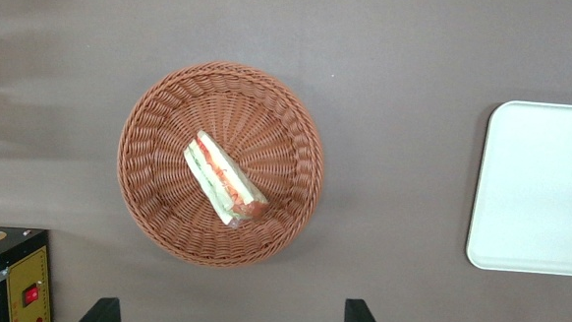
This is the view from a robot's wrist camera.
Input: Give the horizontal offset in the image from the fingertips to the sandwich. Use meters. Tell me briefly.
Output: Approximately 0.038 m left.
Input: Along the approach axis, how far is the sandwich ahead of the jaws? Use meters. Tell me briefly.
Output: Roughly 0.340 m ahead of the tips.
